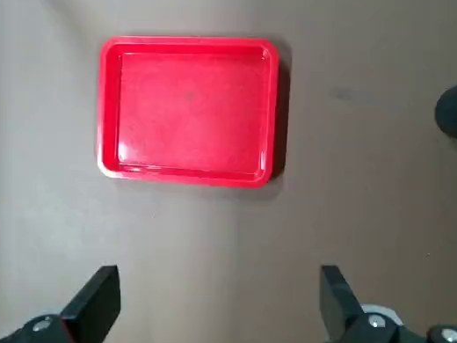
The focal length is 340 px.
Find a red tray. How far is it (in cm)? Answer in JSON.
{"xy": [185, 104], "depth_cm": 64.7}
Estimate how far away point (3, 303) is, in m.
0.71
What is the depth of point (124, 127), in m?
0.66
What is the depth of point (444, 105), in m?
0.56
